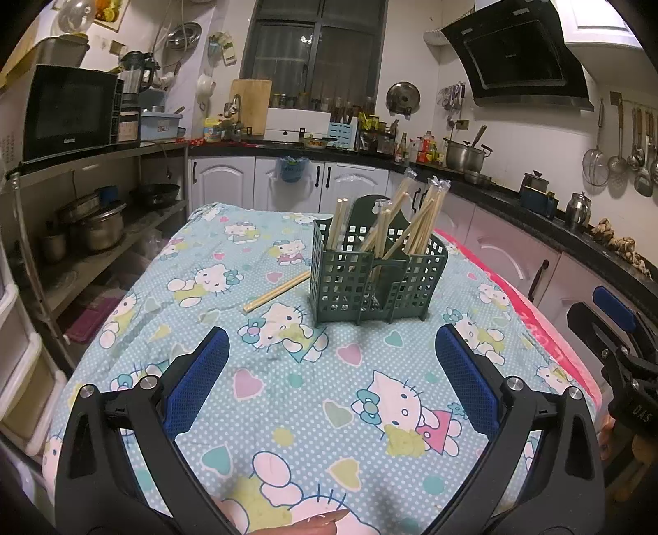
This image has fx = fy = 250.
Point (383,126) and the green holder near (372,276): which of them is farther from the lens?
point (383,126)
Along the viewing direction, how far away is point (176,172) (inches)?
50.0 in
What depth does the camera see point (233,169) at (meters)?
1.359 m
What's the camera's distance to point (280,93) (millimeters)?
1733 mm
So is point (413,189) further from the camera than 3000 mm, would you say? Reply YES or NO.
NO
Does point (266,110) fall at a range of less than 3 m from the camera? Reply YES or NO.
YES
